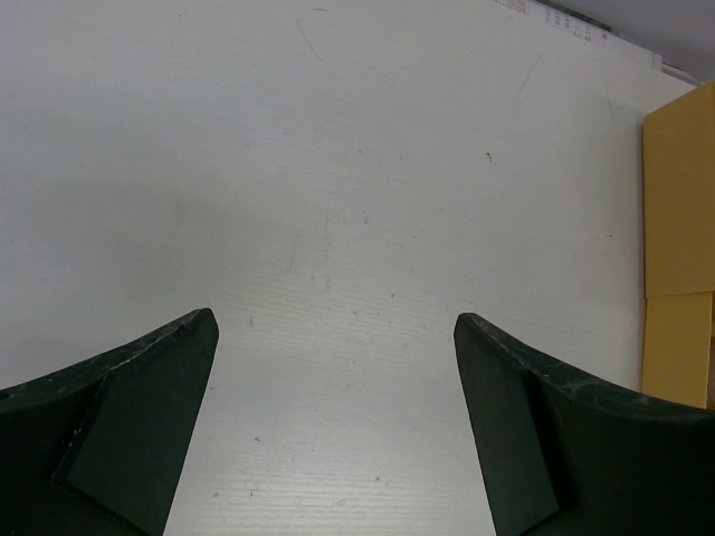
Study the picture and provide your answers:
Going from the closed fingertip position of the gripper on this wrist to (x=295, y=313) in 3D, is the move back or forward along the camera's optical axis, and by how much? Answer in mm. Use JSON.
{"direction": "forward", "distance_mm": 176}

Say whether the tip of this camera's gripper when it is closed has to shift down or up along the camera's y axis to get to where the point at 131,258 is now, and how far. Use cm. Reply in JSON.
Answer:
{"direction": "up", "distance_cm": 2.6}

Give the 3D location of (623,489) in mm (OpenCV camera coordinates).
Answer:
(38, 30, 60)

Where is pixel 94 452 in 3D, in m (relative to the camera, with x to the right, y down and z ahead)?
(-0.047, 0.034, 0.081)

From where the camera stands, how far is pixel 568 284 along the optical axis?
406mm

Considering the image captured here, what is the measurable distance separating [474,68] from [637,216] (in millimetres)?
226

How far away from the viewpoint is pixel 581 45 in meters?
0.46

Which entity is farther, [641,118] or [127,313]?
[641,118]

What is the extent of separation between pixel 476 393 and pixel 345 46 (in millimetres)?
342

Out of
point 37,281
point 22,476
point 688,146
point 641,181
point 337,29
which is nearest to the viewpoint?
point 22,476

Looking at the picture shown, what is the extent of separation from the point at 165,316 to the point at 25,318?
8.3 centimetres

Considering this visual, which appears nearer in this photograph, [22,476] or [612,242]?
[22,476]

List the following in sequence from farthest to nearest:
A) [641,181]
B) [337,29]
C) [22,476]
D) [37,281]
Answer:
1. [641,181]
2. [337,29]
3. [37,281]
4. [22,476]

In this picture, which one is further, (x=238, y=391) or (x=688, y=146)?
(x=688, y=146)

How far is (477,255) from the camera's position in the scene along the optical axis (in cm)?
38.1

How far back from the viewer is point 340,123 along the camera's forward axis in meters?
0.36

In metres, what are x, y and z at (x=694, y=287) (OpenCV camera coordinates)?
(0.303, 0.013, 0.380)

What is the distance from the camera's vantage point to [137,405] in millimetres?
97

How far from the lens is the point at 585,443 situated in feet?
0.22

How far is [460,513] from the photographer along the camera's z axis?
1.110 ft

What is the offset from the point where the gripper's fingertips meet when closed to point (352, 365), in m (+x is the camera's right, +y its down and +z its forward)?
(0.008, 0.054, 0.182)

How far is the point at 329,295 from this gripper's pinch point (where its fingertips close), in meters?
0.19

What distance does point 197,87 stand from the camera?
1.087 ft

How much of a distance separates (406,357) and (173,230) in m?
0.20

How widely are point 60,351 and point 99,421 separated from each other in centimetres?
23.9

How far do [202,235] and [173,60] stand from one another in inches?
5.40

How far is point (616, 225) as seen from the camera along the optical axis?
43.6cm
